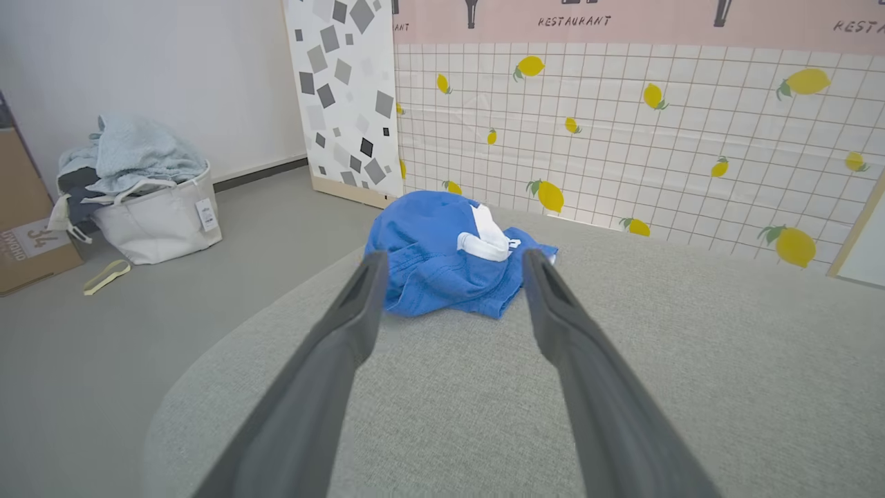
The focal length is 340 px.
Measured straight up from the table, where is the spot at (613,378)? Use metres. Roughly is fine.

Around 0.18 m

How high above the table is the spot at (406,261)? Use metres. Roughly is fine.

Around 0.05 m

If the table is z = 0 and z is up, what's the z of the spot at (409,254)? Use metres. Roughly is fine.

Around 0.05 m

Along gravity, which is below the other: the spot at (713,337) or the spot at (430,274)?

The spot at (713,337)

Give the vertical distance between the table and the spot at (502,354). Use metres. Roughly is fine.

Around 0.00 m

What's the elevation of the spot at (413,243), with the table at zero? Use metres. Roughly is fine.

Around 0.06 m

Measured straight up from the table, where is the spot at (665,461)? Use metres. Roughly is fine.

Around 0.18 m

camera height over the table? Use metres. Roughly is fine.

Around 0.24 m

